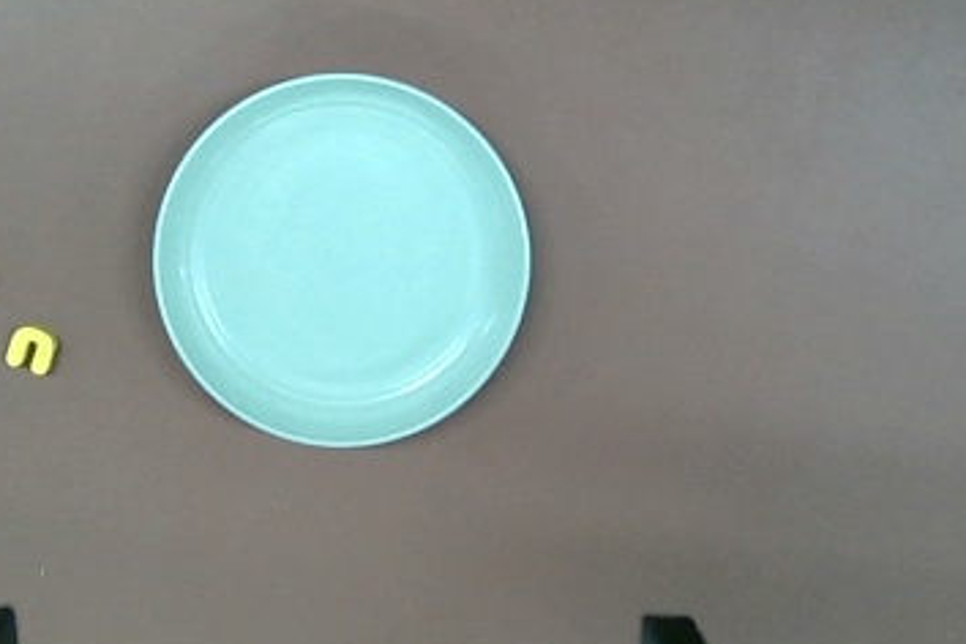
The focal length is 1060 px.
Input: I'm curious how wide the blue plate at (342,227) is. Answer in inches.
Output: around 7.8 inches
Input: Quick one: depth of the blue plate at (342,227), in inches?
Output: around 22.7 inches
